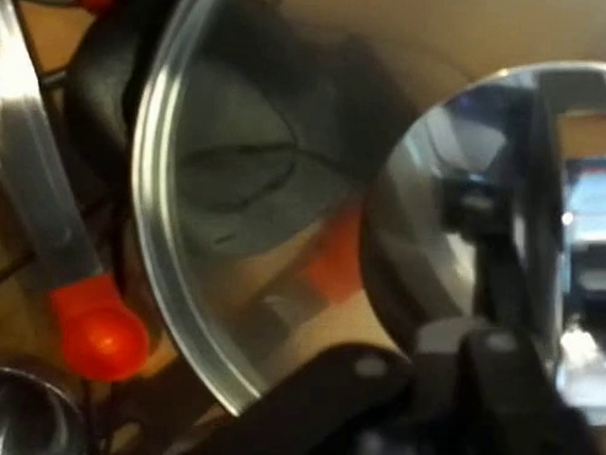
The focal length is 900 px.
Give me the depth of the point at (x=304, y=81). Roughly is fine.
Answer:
Approximately 18 cm.
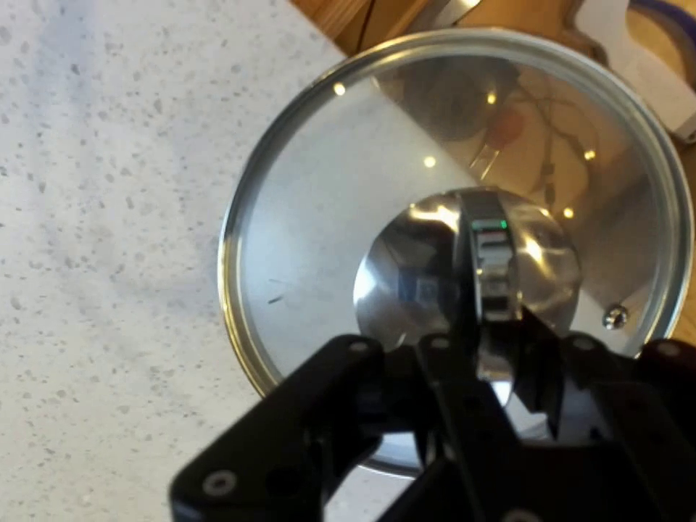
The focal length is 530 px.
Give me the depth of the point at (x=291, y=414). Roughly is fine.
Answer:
Approximately 10 cm.
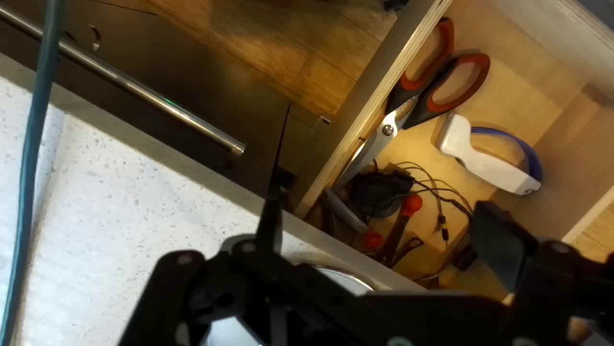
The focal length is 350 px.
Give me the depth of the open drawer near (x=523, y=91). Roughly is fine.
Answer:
Approximately 40 cm.
